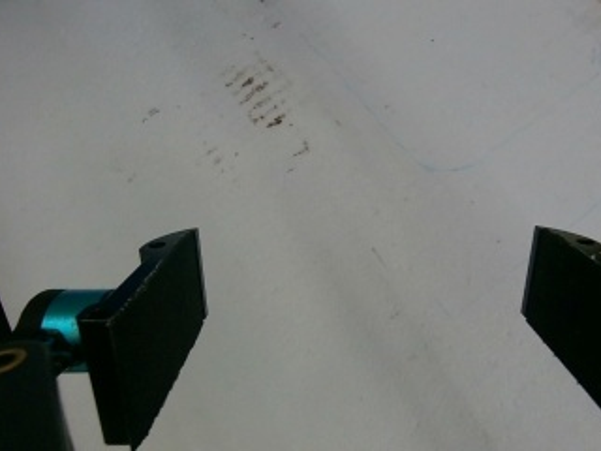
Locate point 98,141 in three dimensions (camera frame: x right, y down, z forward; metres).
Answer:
(-0.162, -0.067, 0.335)

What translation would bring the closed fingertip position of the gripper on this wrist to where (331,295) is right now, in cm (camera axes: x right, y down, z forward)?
(0.6, 4.0, 15.7)

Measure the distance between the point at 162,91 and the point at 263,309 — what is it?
202 millimetres

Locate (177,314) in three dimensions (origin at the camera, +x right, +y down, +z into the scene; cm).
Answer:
(-2.6, 1.9, 8.7)

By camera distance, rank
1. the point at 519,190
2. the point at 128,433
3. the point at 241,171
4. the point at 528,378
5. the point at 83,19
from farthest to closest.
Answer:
the point at 83,19, the point at 241,171, the point at 519,190, the point at 528,378, the point at 128,433

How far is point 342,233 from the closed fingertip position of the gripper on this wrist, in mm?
170

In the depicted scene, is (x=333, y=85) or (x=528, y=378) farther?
(x=333, y=85)

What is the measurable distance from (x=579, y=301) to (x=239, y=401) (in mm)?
222

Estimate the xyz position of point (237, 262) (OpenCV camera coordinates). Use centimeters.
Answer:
(-4.3, 2.5, 28.5)

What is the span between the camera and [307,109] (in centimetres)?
31.7

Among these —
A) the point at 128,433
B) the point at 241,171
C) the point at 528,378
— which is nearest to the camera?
the point at 128,433

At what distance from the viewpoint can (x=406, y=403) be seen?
9.52 inches

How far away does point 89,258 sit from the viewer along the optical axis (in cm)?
30.3

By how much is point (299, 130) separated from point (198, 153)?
0.262 ft

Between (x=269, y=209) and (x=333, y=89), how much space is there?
0.360ft

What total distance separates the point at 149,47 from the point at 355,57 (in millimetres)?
180

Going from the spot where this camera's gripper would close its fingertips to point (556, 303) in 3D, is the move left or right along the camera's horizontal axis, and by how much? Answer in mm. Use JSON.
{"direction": "right", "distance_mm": 42}

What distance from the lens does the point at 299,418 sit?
9.78 inches

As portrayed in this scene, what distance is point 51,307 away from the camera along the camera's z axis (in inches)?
2.97

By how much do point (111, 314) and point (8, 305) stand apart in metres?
0.299

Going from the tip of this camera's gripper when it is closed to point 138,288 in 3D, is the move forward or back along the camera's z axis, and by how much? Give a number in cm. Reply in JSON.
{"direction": "back", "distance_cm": 3.9}

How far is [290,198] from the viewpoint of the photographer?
0.295 metres

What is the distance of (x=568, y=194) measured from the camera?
267mm

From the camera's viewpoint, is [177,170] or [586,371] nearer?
[586,371]

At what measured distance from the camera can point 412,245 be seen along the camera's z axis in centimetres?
27.1

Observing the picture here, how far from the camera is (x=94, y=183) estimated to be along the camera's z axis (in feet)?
1.060

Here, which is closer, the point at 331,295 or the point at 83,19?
the point at 331,295
